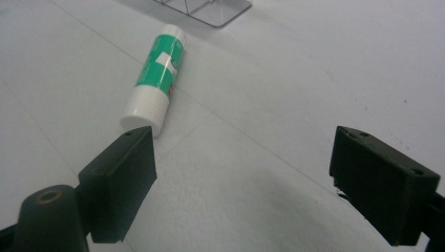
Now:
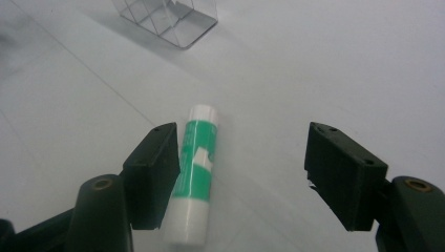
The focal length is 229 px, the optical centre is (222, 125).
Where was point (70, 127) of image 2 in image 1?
[44, 56]
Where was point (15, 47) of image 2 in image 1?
out of view
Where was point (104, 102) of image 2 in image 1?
[80, 38]
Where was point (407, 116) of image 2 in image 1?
[355, 45]
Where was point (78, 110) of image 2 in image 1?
[53, 44]
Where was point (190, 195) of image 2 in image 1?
[149, 83]
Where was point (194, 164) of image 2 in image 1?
[157, 63]
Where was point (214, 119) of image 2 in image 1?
[180, 37]
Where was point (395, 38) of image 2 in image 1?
out of view
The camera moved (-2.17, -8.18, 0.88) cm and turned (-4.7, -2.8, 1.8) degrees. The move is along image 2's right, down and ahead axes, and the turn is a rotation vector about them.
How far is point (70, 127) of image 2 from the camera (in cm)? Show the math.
Match in image 1: (44, 56)
Lens distortion: small
Without the rotation = (44, 56) rotated by (4.7, 2.8, -1.8) degrees = (55, 43)
Parallax in y = 43 − 127 = -84 px
Pixels from centre = 43 − 125 = -82 px
Depth = (focal length × move down − pixels from centre × move ahead) / parallax = (229 × (-8.18) − (-82) × 0.88) / (-84) = (-1873.22 − (-72.16)) / (-84) = -1801.06 / (-84) = 21.4 cm
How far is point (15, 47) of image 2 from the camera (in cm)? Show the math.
Match in image 1: out of view, so can't triangulate
Depth by eye ≈ 28.7 cm
